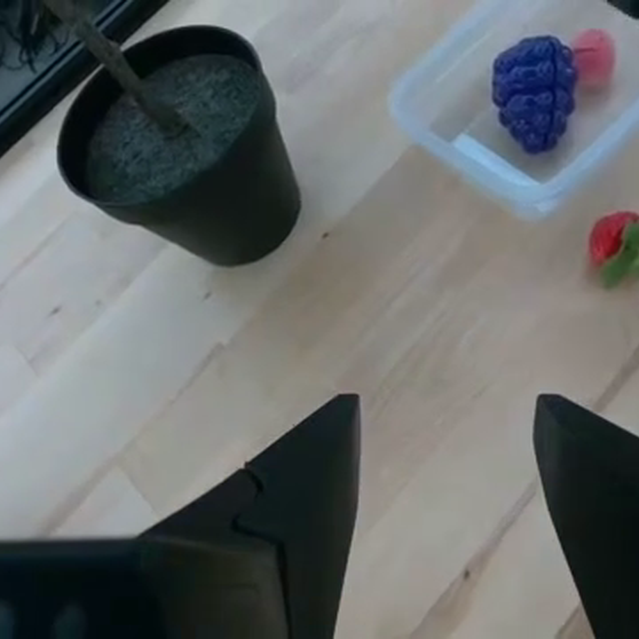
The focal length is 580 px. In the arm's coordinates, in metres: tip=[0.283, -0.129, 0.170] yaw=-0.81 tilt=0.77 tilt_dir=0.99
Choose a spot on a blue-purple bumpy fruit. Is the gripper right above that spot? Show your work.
Blue-purple bumpy fruit: at (533, 93)
Where the gripper would land: (504, 508)
Offset right in the picture ≈ 0.034 m
Offset up in the picture ≈ 0.217 m
Picture right, in the arm's axes = (cos(yaw), sin(yaw)) = (cos(-0.81), sin(-0.81)) = (0.689, -0.724)
Picture up, in the arm's axes = (-sin(yaw), cos(yaw)) = (0.724, 0.689)
Move = offset right × picture right + offset up × picture up = 0.034 × (0.689, -0.724) + 0.217 × (0.724, 0.689) = (0.181, 0.125) m
New position = tip + move = (0.283, -0.129) + (0.181, 0.125) = (0.464, -0.004) m
Distance to move = √(0.181² + 0.125²) = 0.220 m
Lined up (within 0.02 m)? 0.220 ≥ 0.02, so no
